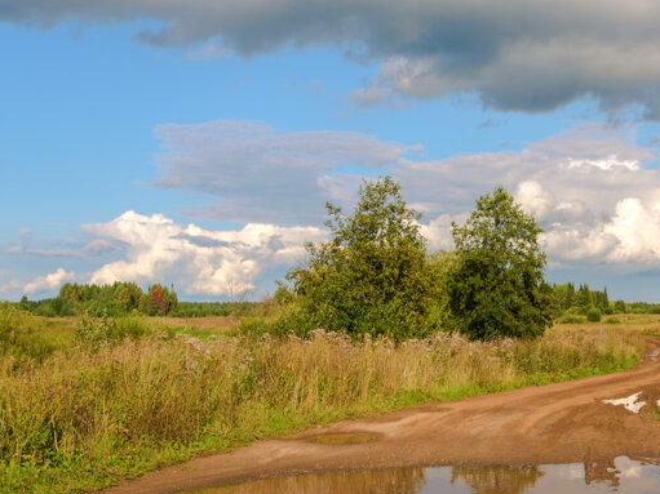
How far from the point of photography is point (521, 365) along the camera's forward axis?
24.3 metres

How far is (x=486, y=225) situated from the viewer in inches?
1088

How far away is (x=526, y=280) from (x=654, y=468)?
17.0 meters

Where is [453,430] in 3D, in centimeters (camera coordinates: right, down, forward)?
(256, 372, 1467)

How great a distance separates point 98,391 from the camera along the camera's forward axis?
13.5 metres

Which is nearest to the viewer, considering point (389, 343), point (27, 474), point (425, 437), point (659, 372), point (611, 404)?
point (27, 474)

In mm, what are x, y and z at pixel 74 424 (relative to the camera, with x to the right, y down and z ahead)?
(-3809, 2773, 12607)

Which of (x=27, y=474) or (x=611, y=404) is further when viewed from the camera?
(x=611, y=404)

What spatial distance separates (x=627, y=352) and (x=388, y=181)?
14.3 metres

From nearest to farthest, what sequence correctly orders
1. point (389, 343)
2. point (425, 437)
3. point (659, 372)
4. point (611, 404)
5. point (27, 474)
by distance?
1. point (27, 474)
2. point (425, 437)
3. point (611, 404)
4. point (389, 343)
5. point (659, 372)

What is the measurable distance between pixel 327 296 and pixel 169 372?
33.2ft

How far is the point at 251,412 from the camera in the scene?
15258 millimetres

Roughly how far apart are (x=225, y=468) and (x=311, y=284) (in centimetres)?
1320

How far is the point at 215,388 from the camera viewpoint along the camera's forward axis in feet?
50.2

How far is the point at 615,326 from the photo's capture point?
57930 millimetres

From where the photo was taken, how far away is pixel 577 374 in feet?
82.0

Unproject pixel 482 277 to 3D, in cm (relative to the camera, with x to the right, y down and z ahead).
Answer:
(597, 126, 2773)

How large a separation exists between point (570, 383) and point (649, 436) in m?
9.22

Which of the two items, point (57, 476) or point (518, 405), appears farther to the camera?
point (518, 405)

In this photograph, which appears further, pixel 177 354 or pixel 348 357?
pixel 348 357

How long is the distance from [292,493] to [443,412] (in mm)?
6863

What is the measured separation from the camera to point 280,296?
27774 mm

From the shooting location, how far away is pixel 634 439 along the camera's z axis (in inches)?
519
